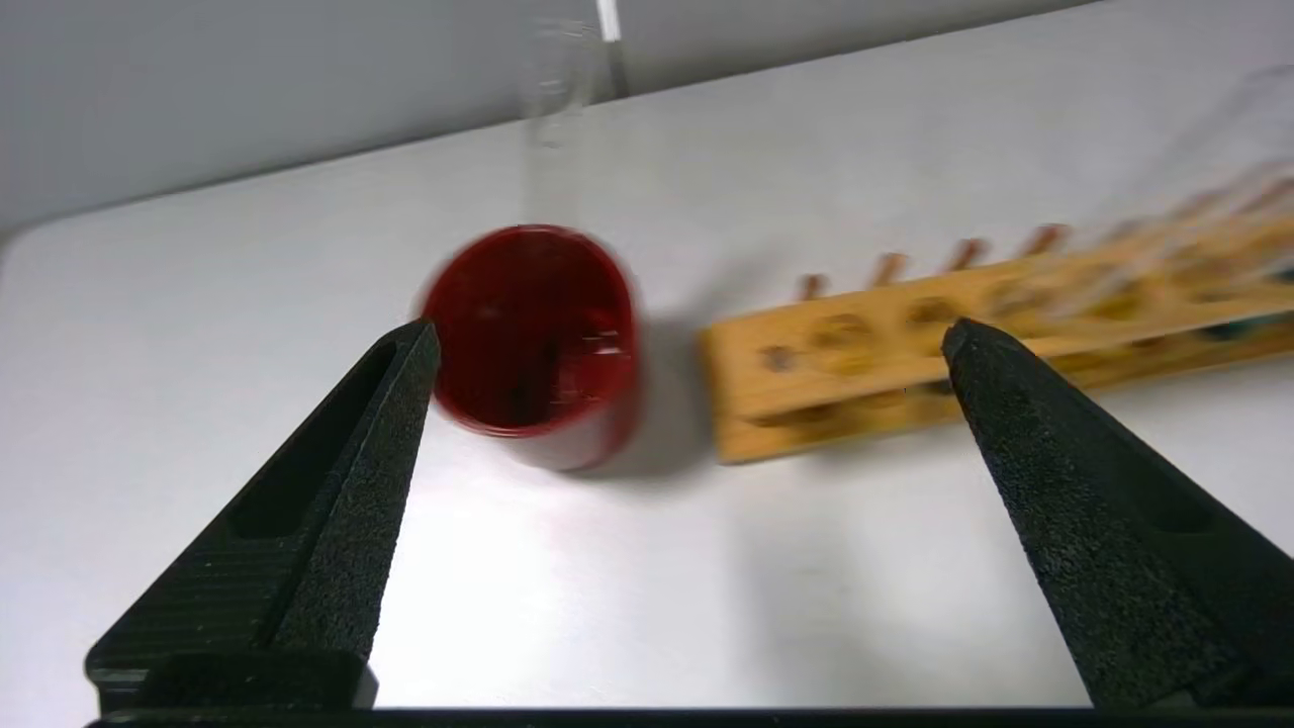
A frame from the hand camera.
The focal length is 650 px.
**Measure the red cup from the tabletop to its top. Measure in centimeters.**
Approximately 9.0 centimeters.

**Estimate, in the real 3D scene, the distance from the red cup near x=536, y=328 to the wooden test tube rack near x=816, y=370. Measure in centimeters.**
Approximately 13.7 centimeters.

